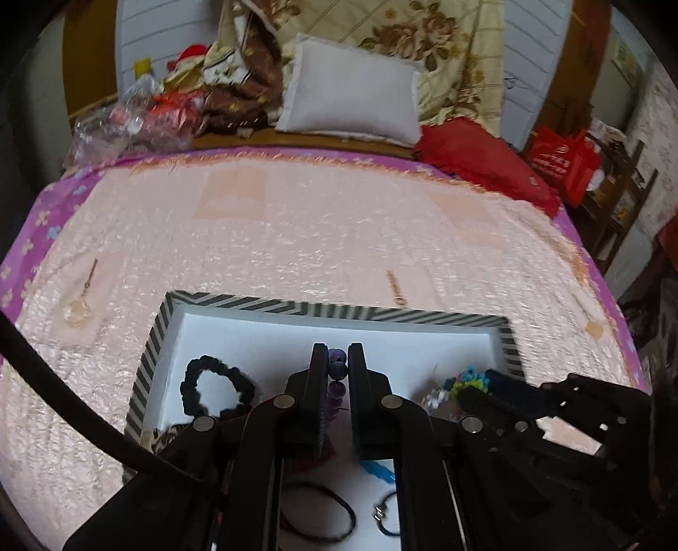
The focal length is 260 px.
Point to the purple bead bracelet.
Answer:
[337, 369]

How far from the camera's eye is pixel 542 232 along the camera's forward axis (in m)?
0.40

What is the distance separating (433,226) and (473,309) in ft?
0.46

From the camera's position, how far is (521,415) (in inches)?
4.00

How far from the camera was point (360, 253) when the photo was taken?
11.96 inches

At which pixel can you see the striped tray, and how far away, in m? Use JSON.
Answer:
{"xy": [237, 301], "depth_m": 0.203}

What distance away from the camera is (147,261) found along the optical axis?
24.9cm

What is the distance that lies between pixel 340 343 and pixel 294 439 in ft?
0.52

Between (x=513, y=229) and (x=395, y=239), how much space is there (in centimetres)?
26.2

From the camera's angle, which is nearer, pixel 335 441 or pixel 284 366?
pixel 335 441

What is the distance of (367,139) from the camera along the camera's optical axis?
62.0cm

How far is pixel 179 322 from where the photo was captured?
205 millimetres

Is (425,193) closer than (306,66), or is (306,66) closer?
(425,193)

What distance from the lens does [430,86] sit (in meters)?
0.64

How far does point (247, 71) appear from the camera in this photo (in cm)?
50.0

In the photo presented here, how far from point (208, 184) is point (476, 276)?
41.4 cm

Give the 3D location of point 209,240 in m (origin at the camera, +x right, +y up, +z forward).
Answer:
(-0.156, 0.054, 0.283)

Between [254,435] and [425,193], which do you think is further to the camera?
[425,193]

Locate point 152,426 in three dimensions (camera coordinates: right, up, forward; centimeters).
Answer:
(-14.9, -11.3, 14.5)
